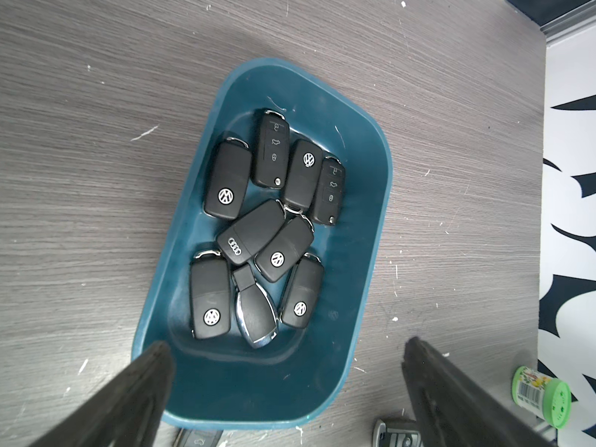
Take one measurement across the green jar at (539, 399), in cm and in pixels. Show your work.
Real span ≈ 6.4 cm
Opposite edges: (533, 413), (551, 377)
Apparent span = √((551 − 533)² + (413 − 377)²) = 40 px
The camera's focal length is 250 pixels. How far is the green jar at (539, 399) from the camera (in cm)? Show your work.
Distance = focal length × real span / apparent span = 250 × 6.4 / 40 = 40.0 cm
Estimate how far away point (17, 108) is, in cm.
17.4
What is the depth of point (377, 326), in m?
0.31
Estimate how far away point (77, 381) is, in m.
0.19
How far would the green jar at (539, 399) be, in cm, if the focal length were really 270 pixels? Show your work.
Distance = focal length × real span / apparent span = 270 × 6.4 / 40 = 43.2 cm
